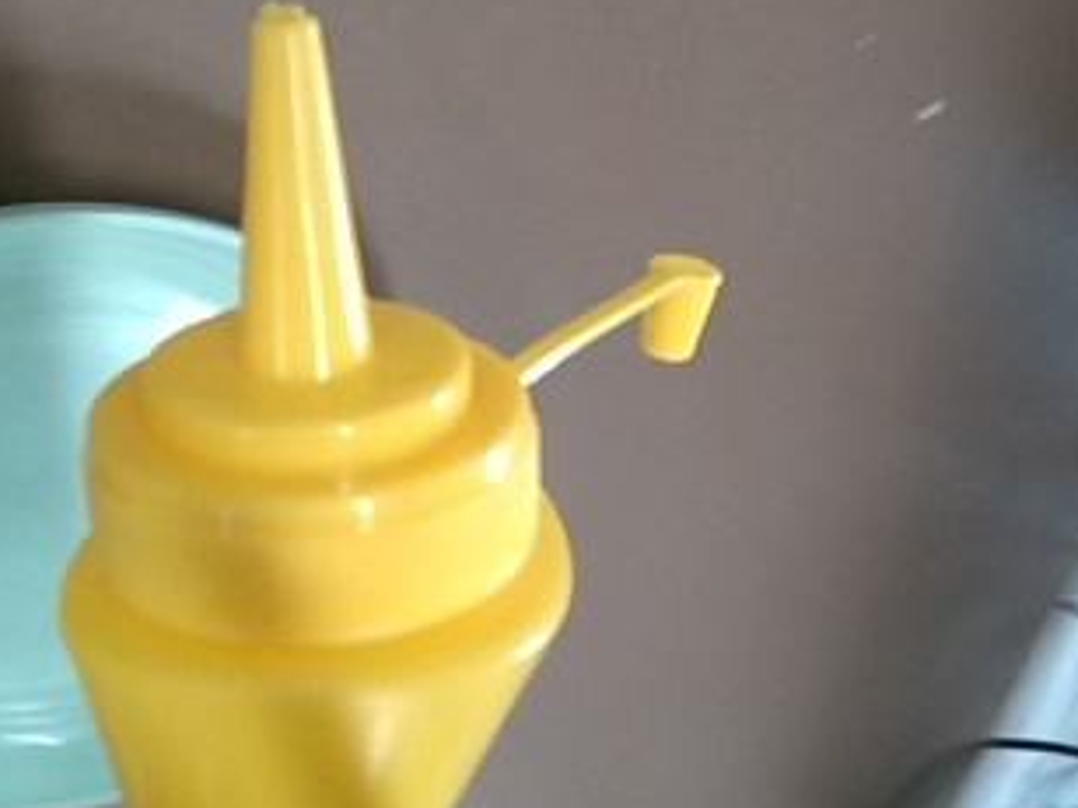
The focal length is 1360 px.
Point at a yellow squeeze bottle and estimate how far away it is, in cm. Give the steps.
Pixel: (316, 582)
Opposite edges: (87, 533), (508, 707)
Apparent size = √((508 − 87)² + (707 − 533)²) = 456 px
Actual size ≈ 3.4 cm
Distance from the camera = focal length × actual size / apparent size = 1360 × 3.4 / 456 = 10.1 cm
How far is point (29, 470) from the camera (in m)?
0.334
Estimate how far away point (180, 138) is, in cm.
30.0
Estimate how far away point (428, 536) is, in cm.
9.4
